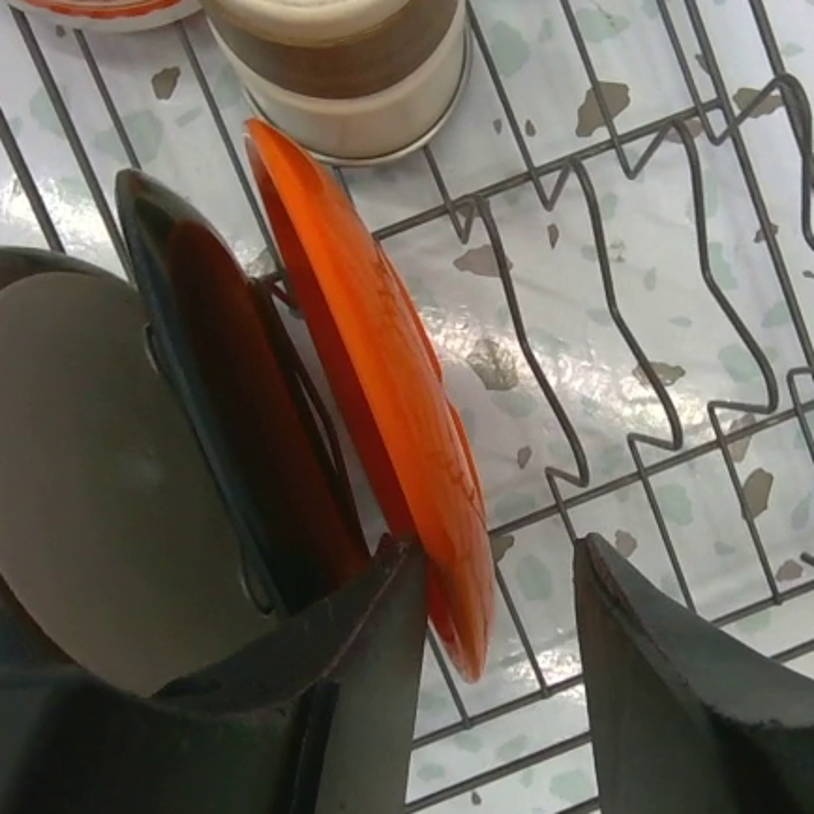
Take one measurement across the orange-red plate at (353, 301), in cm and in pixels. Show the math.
Actual size ≈ 10.9 cm
Edges: (285, 137), (491, 630)
Size in the image = sqrt((491 - 285)^2 + (630 - 137)^2) = 534 px
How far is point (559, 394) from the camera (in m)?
0.278
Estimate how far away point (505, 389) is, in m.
0.276
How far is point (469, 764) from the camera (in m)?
0.288
